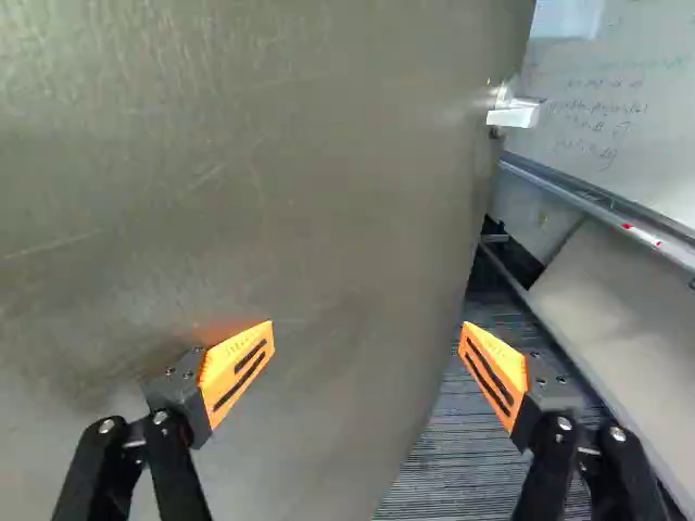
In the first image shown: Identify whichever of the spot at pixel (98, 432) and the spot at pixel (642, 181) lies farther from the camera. spot at pixel (642, 181)
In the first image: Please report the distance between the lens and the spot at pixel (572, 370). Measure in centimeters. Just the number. 110.5
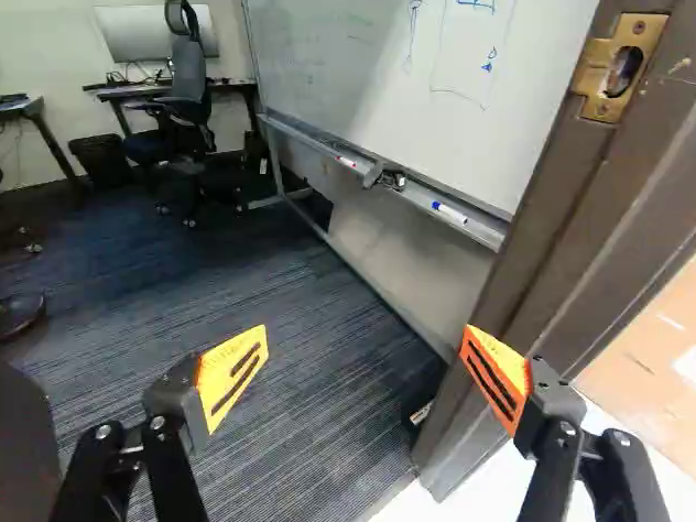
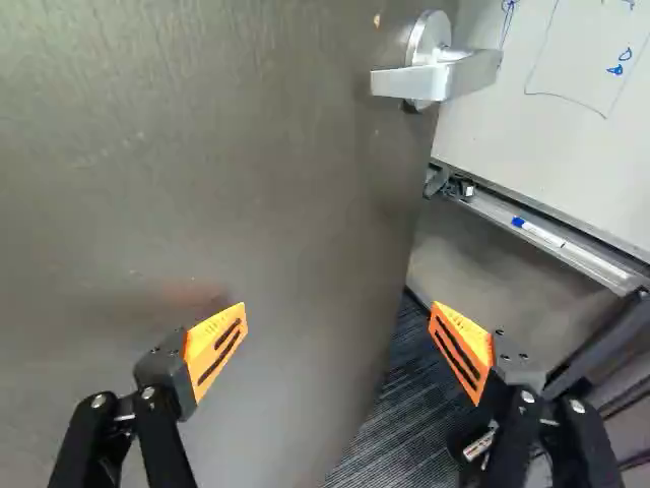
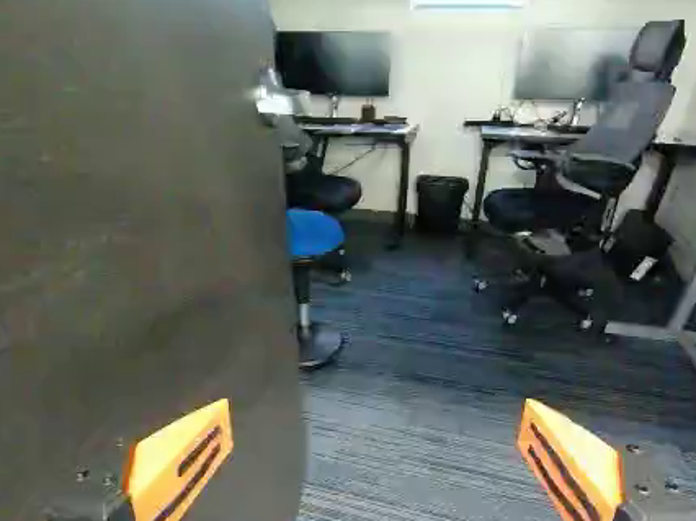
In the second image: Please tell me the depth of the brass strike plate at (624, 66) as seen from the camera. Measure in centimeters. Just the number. 18.2
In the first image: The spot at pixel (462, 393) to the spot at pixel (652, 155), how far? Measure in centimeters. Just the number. 98.9
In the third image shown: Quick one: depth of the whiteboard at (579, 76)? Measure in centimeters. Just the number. 43.3
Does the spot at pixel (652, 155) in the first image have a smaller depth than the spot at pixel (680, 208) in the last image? Yes
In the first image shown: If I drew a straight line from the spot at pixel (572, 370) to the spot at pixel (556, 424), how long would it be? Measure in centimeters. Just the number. 136.7
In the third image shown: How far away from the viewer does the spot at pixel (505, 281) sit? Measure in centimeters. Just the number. 83.2
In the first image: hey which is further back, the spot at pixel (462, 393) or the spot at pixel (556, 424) spot at pixel (462, 393)
